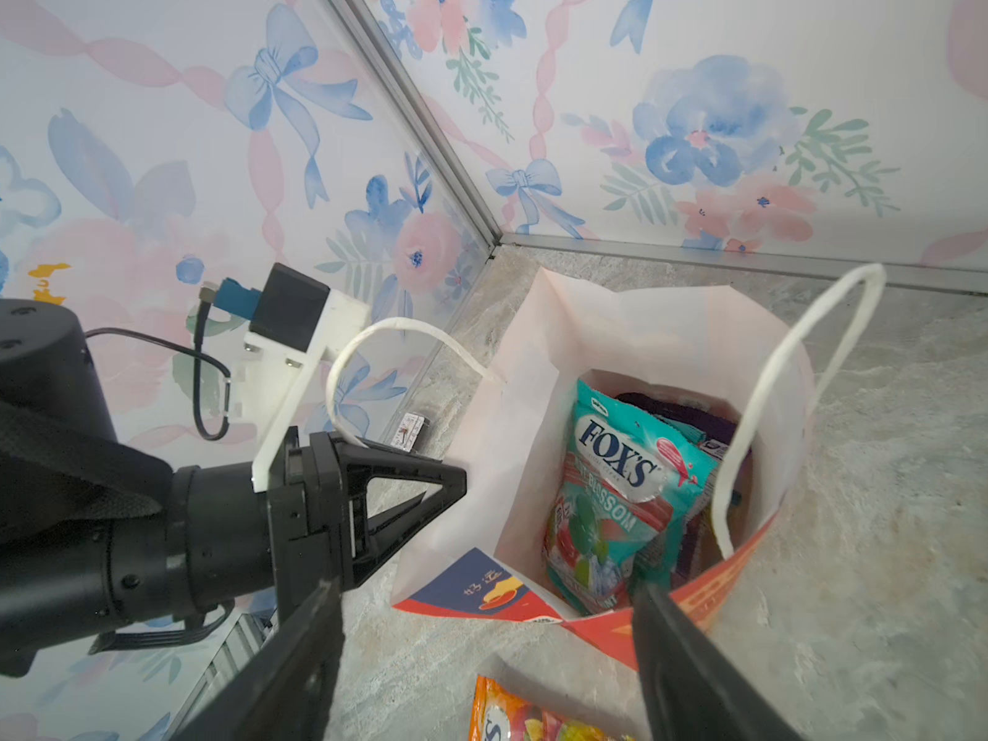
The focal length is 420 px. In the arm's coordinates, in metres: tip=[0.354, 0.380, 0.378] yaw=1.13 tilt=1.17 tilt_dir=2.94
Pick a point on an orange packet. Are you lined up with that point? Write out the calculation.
Orange packet: pixel (505, 719)
Spot straight below the gripper: (688, 677)
Offset right in the picture ≈ -0.158 m
Offset up in the picture ≈ -0.025 m
Picture right, in the arm's axes = (cos(yaw), sin(yaw)) = (cos(1.13), sin(1.13)) = (0.427, 0.904)
Picture up, in the arm's axes = (-sin(yaw), cos(yaw)) = (-0.904, 0.427)
Move = offset right × picture right + offset up × picture up = -0.158 × (0.427, 0.904) + (-0.025) × (-0.904, 0.427) = (-0.045, -0.154) m
Goal = tip + move = (0.354, 0.380) + (-0.045, -0.154) = (0.309, 0.226) m
Length of the move = √((-0.045)² + (-0.154)²) = 0.160 m
Lined up (within 0.02 m)? 0.160 ≥ 0.02, so no
